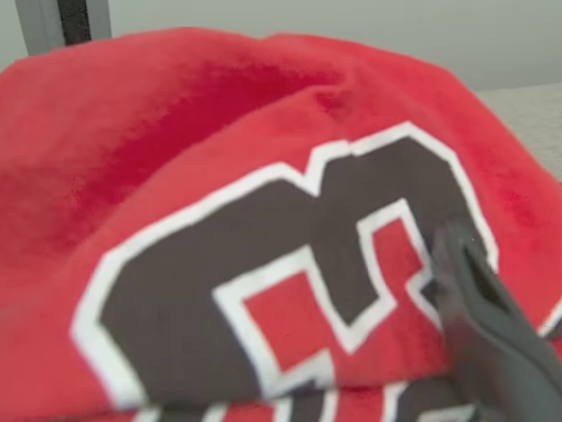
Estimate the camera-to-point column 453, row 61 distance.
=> 70.5 centimeters
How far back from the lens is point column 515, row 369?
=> 6.9 centimeters
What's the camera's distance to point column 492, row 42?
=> 70.9 centimeters
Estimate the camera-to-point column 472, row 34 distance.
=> 68.8 centimeters
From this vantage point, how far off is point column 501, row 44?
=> 71.8 centimeters
